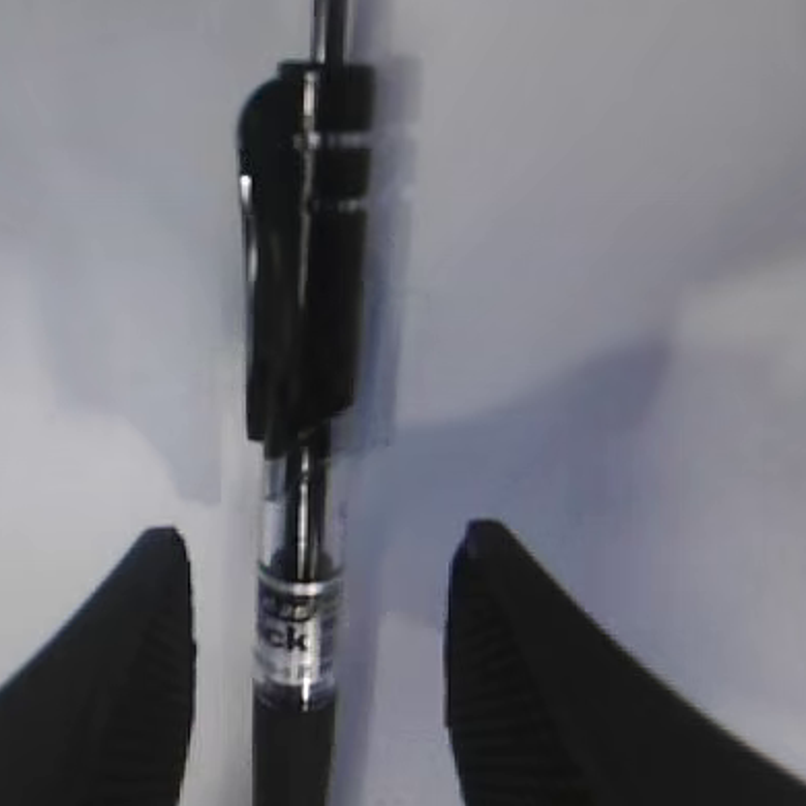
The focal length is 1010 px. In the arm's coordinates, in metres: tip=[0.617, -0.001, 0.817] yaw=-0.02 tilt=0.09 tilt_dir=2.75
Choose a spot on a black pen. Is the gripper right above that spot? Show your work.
Black pen: pixel (311, 298)
Where the gripper would land: (321, 502)
Error right in the picture ≈ -0.002 m
Error up in the picture ≈ 0.027 m
Picture right, in the arm's axes = (cos(yaw), sin(yaw)) = (cos(-0.02), sin(-0.02)) = (1.000, -0.020)
Picture up, in the arm's axes = (-sin(yaw), cos(yaw)) = (0.020, 1.000)
Move = error right × picture right + error up × picture up = -0.002 × (1.000, -0.020) + 0.027 × (0.020, 1.000) = (-0.001, 0.027) m
Goal = tip + move = (0.617, -0.001) + (-0.001, 0.027) = (0.616, 0.026) m
Length of the move = √((-0.001)² + 0.027²) = 0.027 m
Lined up (within 0.02 m)? 0.027 ≥ 0.02, so no
